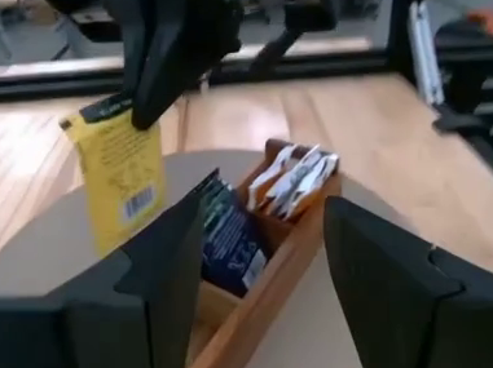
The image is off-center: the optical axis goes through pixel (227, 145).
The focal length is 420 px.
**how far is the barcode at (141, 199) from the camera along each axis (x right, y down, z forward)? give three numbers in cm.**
(-4.8, 3.1, 23.8)

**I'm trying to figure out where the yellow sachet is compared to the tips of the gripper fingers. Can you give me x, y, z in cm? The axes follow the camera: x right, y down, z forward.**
(-6.6, -1.7, 10.4)

